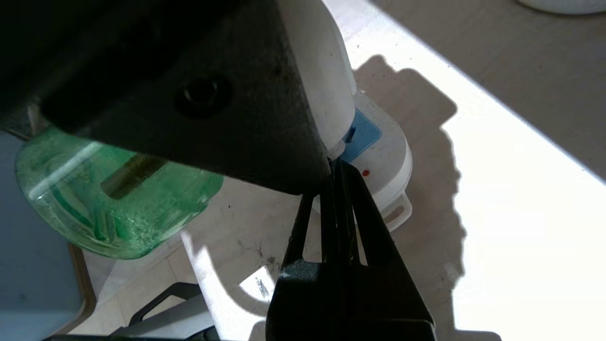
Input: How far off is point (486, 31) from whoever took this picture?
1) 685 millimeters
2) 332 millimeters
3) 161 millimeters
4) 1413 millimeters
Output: 3
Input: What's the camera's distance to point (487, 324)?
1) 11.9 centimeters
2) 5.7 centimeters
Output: 1
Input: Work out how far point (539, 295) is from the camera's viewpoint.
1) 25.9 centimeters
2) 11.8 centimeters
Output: 2
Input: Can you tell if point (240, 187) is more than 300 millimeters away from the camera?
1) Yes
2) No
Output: 2
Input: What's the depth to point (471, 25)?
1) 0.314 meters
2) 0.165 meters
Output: 2
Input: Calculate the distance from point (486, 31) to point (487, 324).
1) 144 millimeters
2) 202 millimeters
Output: 1
